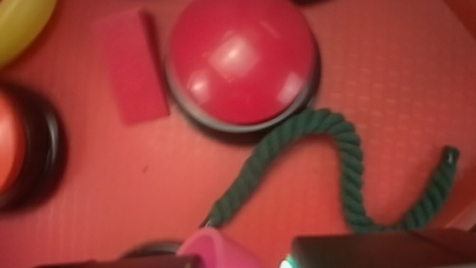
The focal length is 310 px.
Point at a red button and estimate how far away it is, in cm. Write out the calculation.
Pixel: (243, 55)
Edges: (167, 56), (316, 56)
Size in the image = 316 - 167 = 149 px
True size ≈ 7.7 cm
Depth = focal length * true size / size in the image = 310 * 7.7 / 149 = 16.0 cm
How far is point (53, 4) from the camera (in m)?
0.184
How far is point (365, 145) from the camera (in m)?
0.184
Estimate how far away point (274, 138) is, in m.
0.166
